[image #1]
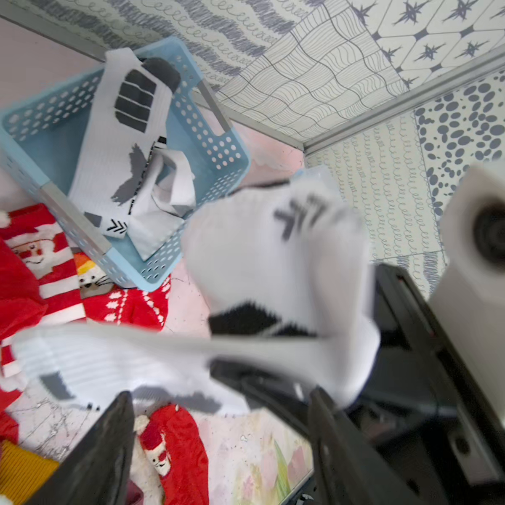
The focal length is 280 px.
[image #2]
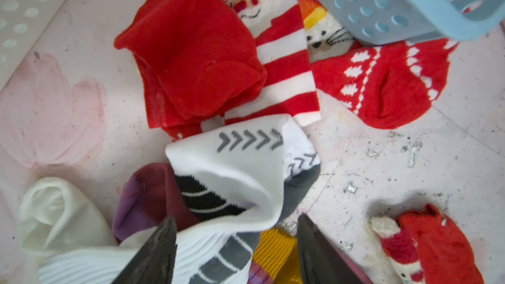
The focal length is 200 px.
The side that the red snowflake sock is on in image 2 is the right.
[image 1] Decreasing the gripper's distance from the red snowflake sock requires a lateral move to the left.
